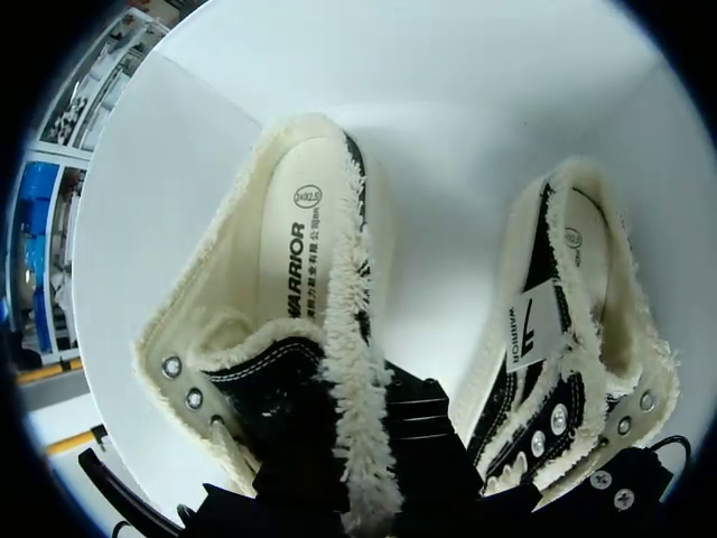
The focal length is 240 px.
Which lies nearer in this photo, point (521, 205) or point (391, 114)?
point (521, 205)

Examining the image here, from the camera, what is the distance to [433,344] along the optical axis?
0.142 meters

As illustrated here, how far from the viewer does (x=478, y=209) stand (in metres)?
0.134

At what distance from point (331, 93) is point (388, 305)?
15.9 centimetres

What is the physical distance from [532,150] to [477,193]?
62 mm

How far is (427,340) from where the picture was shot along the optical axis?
0.469 feet

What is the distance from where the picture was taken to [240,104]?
133 mm

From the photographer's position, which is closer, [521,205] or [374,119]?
[521,205]

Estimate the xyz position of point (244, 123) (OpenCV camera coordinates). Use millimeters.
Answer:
(-99, -125, 147)

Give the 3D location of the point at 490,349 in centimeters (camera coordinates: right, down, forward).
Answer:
(7.8, 4.6, 12.9)

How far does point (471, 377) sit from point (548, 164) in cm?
16.1

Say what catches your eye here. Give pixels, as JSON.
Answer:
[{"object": "shoe", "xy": [294, 270]}]

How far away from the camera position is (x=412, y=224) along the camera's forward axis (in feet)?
0.474

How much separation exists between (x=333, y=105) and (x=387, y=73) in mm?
55

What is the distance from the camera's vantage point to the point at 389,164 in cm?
14.6

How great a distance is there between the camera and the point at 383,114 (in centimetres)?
14.6

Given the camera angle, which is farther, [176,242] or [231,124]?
[231,124]

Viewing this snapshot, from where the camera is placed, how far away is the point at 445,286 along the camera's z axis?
5.52 inches
